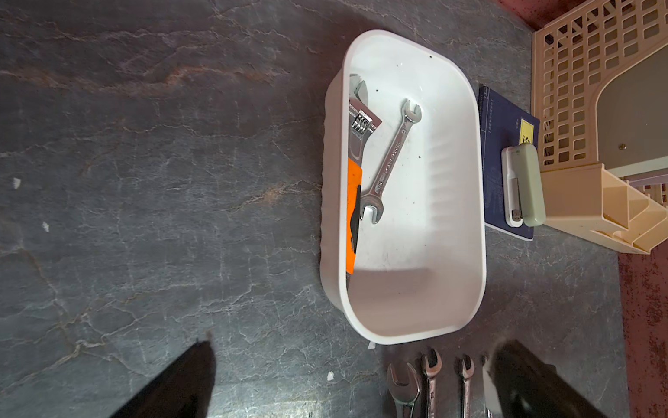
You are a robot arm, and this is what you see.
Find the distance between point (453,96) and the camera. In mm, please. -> 306
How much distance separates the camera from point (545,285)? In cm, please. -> 44.4
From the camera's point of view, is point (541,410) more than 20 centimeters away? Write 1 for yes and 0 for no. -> 0
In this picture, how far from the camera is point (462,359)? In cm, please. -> 35.1
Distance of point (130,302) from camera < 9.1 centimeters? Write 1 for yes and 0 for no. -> 0
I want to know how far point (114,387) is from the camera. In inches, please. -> 8.3
